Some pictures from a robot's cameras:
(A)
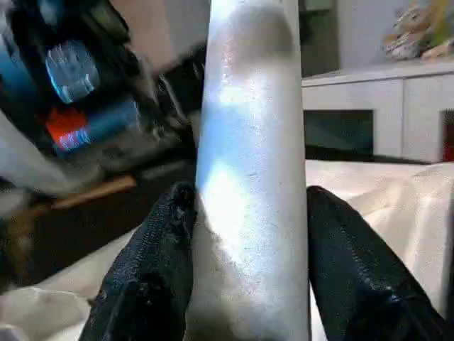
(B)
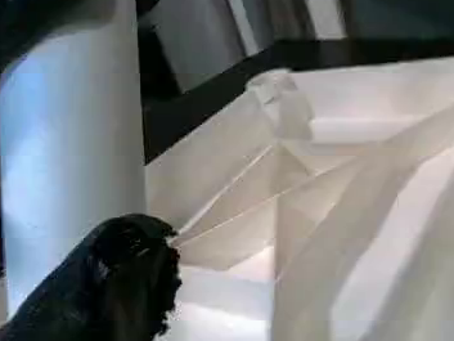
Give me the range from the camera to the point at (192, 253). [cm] Roughly 40.8 cm
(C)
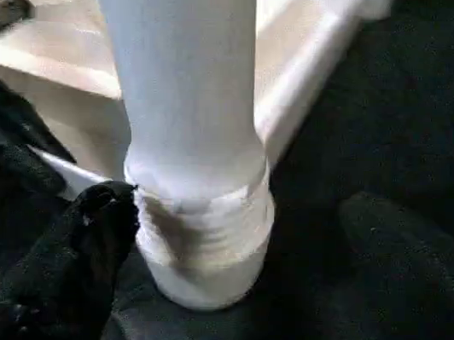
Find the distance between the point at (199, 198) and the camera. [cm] Roughly 10.4 cm
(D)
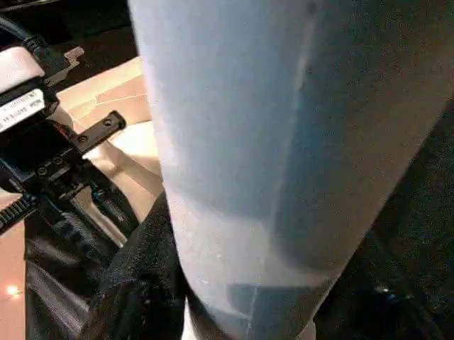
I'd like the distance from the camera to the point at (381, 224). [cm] Roughly 21.4 cm
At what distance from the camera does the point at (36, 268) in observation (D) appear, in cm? Roughly 21.0 cm
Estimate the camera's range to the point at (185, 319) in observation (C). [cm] Roughly 14.9 cm
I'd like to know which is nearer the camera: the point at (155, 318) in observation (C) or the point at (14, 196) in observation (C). The point at (155, 318) in observation (C)
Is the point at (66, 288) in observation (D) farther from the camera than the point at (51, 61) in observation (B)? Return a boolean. True
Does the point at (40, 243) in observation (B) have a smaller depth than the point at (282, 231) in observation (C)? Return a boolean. True
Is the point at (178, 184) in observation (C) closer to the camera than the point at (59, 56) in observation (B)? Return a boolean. True
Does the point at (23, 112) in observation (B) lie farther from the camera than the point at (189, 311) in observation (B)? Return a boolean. False
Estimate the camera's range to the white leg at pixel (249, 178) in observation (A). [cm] Roughly 8.9 cm
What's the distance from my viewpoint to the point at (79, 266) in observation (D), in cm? Roughly 21.3 cm
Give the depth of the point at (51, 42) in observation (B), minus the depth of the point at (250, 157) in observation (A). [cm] 5.5 cm
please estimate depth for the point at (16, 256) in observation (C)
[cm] Roughly 17.3 cm
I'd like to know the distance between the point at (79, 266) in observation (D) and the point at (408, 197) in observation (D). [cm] Roughly 27.1 cm
